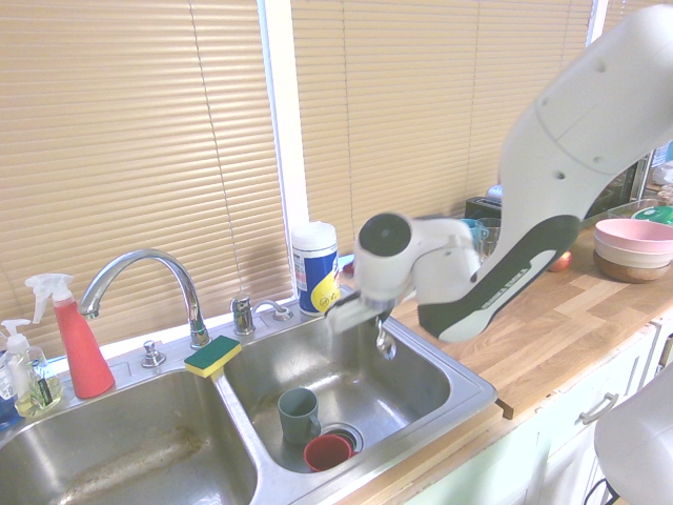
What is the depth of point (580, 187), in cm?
40.8
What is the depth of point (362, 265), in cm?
56.2
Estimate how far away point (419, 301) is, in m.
0.581
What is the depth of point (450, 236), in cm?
57.8
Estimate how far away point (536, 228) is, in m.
0.428
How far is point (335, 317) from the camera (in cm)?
68.7
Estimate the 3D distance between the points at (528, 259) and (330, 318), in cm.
34.5
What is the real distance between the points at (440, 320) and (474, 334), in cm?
5.7
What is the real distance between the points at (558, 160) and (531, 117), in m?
0.053
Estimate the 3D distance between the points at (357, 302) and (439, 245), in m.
0.188
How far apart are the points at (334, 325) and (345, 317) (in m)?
0.025
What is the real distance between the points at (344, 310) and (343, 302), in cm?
1.8
